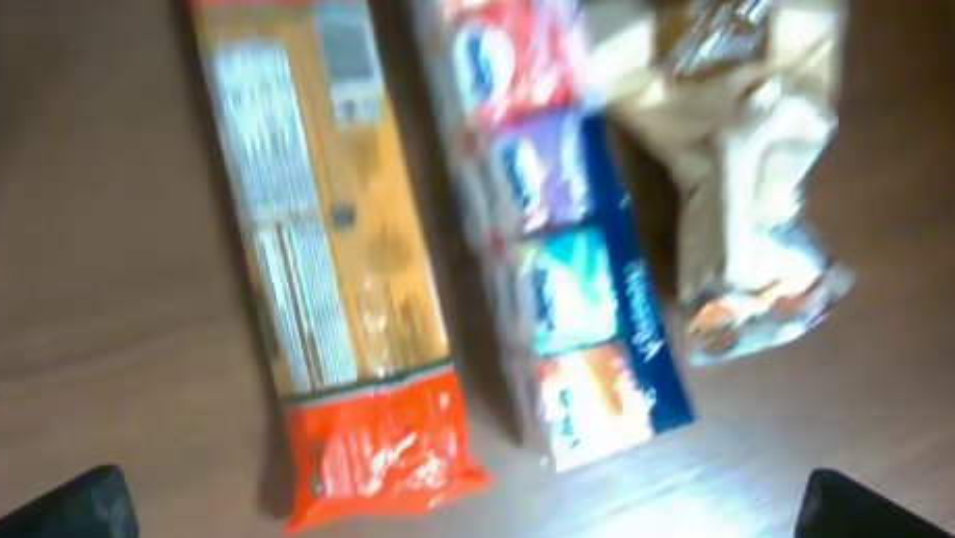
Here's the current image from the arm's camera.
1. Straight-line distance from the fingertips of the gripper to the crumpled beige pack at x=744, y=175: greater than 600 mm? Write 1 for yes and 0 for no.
0
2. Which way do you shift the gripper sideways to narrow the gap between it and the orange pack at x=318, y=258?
Left.
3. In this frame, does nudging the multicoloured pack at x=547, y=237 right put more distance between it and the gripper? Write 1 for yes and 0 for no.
1
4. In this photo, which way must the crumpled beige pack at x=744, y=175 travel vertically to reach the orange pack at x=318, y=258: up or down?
Down.
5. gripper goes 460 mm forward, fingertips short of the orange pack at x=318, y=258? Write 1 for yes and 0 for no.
0
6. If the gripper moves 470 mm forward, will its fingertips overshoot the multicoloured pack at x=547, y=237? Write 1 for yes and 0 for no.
1
